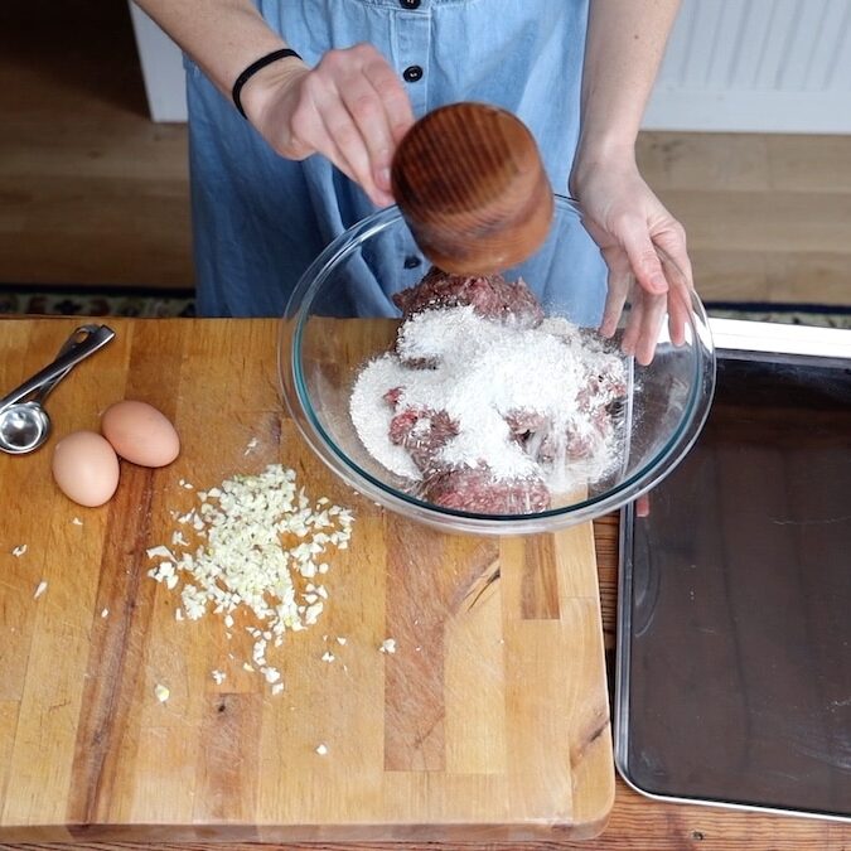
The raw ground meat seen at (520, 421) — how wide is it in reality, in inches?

about 6.5 in

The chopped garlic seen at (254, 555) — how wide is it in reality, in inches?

about 5.1 in

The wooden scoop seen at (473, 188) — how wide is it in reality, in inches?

about 3.7 in

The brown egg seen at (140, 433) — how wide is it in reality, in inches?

about 1.6 in

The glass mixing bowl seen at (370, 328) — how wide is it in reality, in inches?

about 11.5 in

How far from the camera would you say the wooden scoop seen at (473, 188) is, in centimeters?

about 91.4 cm

